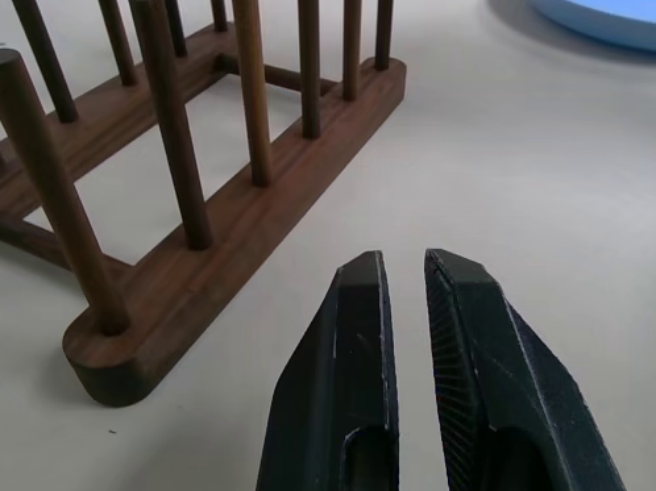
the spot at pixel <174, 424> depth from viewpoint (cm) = 15.1
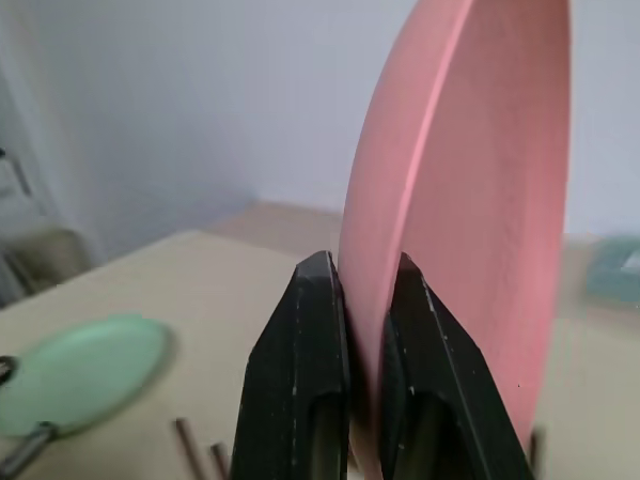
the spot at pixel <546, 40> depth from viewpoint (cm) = 15.2
